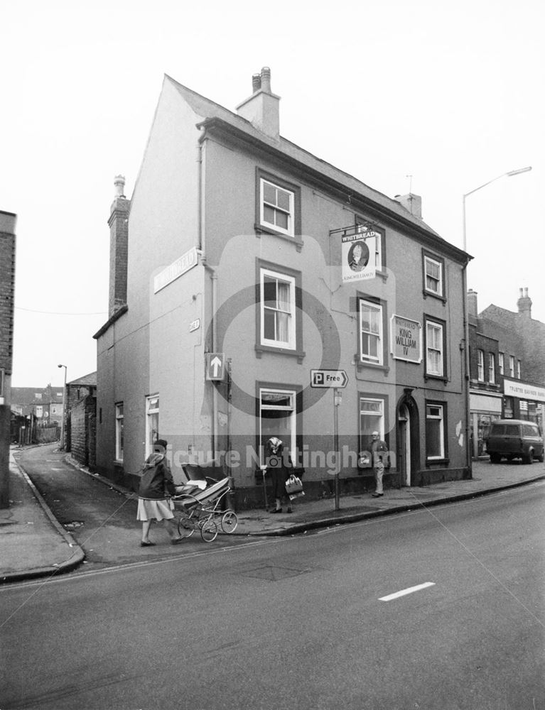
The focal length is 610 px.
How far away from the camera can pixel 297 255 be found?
655 inches

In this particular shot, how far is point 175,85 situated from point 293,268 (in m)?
6.20

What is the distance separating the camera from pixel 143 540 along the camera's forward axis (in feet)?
34.1

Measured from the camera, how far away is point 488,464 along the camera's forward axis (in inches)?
1170

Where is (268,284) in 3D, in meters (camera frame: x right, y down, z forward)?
(-0.09, -1.87, 16.05)

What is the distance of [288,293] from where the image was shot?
1642 centimetres

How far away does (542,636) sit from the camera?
17.2 feet

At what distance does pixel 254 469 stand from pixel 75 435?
18739 mm

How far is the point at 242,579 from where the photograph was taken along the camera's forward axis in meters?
7.64

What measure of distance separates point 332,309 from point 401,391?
4372 mm

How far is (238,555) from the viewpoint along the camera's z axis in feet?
31.0

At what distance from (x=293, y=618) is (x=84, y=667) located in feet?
6.66

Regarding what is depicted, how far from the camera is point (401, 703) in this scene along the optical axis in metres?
4.01

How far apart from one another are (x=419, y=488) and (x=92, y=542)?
11921 millimetres

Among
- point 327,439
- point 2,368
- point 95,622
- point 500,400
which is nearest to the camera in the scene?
point 95,622

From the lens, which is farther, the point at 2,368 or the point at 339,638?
the point at 2,368

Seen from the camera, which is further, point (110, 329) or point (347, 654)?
point (110, 329)

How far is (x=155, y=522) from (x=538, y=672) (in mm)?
9526

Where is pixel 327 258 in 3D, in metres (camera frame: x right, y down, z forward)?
(1.58, -2.79, 17.61)

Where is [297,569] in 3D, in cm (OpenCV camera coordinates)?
(33, 288, 818)

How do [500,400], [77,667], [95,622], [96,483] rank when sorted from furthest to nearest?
[500,400]
[96,483]
[95,622]
[77,667]

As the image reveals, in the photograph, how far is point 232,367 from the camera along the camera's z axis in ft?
47.9

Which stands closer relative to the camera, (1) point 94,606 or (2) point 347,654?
(2) point 347,654
